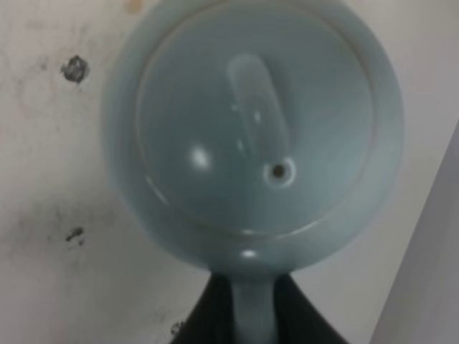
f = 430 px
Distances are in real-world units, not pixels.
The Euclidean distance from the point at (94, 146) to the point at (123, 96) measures 2.6 cm.
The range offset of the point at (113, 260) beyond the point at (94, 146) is 3.3 cm.
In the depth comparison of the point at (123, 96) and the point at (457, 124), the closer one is the point at (123, 96).
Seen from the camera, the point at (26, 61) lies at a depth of 16.4 cm.
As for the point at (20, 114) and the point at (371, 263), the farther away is the point at (371, 263).
